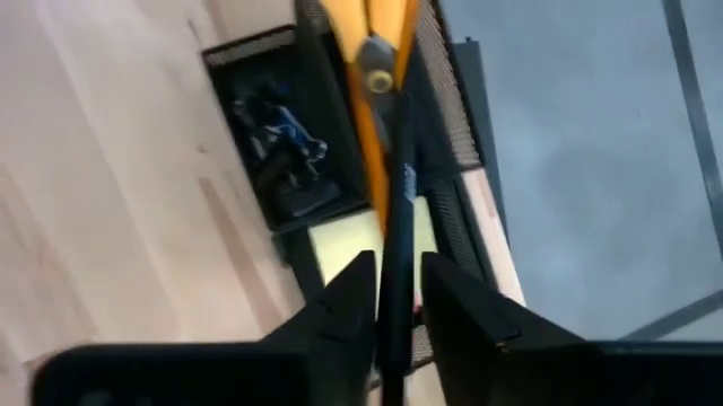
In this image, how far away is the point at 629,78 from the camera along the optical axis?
3.932 ft

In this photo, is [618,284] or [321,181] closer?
[321,181]

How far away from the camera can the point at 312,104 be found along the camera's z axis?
8.85 inches

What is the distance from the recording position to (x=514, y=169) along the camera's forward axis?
44.79 inches

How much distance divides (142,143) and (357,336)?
0.718 ft

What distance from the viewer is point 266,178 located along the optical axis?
0.730ft

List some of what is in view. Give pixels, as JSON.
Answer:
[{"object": "black pen", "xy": [395, 227]}]

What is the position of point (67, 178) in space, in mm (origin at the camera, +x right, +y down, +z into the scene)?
(-179, -16, 217)

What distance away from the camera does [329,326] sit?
6.3 cm

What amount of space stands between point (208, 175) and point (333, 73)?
0.338 feet

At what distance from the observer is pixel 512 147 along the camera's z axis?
1.132 m

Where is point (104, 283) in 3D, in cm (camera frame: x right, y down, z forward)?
(-16.3, 4.8, 22.5)

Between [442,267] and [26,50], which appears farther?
[26,50]

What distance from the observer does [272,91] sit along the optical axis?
223mm

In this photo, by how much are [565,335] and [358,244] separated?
0.591 ft

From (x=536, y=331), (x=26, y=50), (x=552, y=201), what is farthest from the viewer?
(x=552, y=201)

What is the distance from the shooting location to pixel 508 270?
0.264 metres

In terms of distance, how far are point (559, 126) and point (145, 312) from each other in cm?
123.4
